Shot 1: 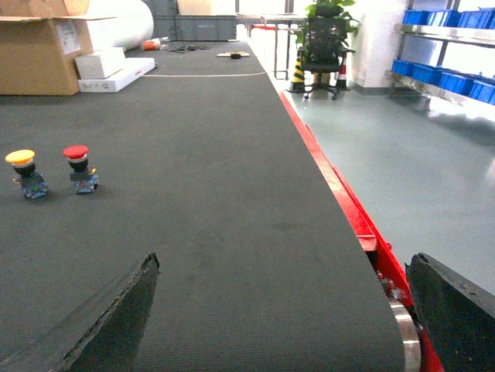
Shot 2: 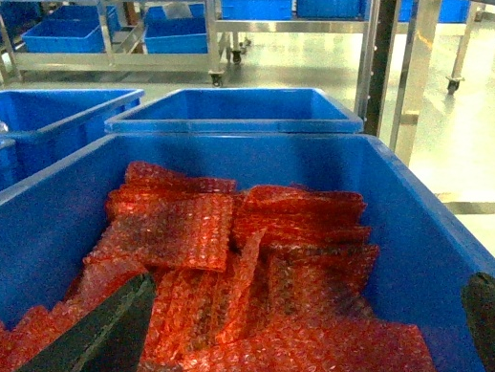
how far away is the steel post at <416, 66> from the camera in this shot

70.4 cm.

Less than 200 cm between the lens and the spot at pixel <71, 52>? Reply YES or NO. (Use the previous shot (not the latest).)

YES.

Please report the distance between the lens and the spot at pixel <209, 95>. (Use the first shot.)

114.7 cm.

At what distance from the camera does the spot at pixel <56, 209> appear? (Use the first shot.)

50.6 cm.

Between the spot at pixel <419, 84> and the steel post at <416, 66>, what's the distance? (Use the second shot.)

3.5 cm.

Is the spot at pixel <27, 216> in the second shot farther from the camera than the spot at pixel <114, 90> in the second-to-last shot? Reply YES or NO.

NO.

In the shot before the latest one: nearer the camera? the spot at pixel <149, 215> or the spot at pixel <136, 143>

The spot at pixel <149, 215>.

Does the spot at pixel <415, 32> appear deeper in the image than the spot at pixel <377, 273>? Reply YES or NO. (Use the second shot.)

YES.

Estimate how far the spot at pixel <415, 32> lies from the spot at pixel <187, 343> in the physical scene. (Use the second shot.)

65.8 cm.

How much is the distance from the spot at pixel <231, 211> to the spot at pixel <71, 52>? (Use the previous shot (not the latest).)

101.7 cm.

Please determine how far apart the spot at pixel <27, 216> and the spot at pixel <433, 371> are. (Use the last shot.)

32.8 cm.

